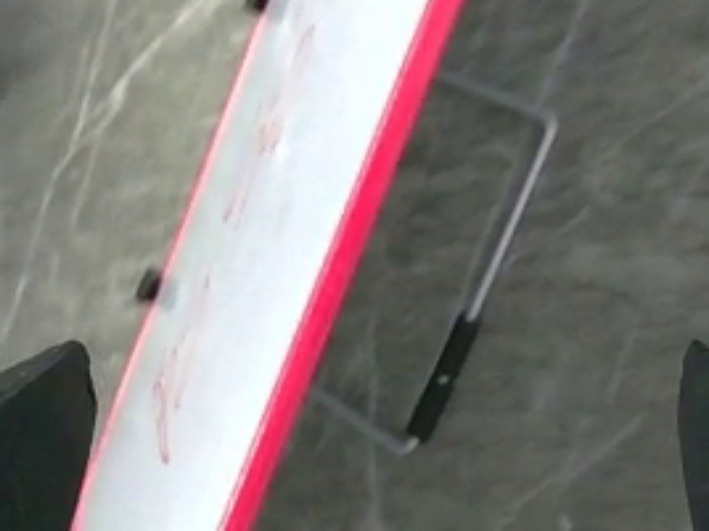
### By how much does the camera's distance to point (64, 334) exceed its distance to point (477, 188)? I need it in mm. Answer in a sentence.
Point (64, 334) is 159 mm farther back.

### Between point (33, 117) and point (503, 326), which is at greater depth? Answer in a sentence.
Point (33, 117) lies farther out.

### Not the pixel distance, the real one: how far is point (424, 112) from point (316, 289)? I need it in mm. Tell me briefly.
Around 254 mm.

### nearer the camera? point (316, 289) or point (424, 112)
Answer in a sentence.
Pretty sure it's point (316, 289).

